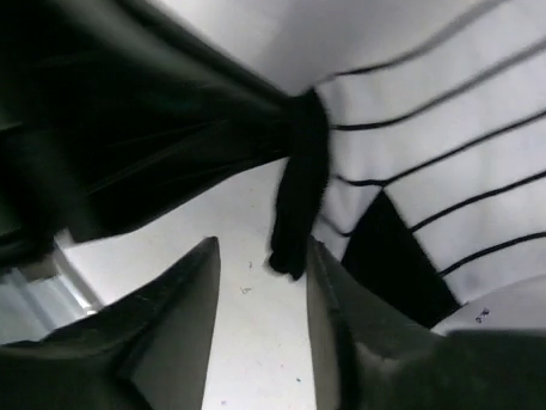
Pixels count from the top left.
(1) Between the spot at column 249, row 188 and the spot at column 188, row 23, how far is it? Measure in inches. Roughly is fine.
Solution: About 3 in, straight-line.
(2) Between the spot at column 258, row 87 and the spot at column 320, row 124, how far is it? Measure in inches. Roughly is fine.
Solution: About 1 in, straight-line.
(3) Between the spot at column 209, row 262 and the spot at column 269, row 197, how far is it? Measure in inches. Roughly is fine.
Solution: About 3 in, straight-line.
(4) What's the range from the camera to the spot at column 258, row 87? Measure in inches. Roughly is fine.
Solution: The spot at column 258, row 87 sits about 6 in away.
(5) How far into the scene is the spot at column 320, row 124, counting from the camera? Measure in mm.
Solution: 165 mm, roughly.
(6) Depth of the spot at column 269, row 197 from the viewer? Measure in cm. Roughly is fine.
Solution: Approximately 20 cm.
